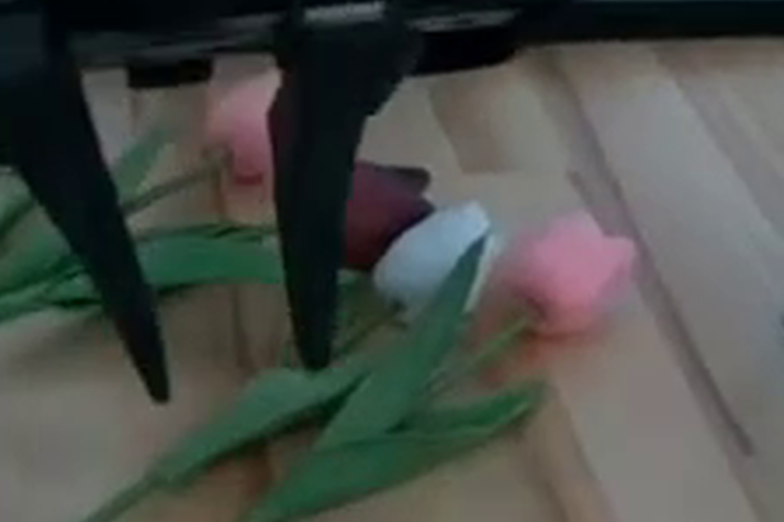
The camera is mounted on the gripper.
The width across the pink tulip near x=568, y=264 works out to 37 mm.
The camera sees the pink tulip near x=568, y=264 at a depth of 365 mm.
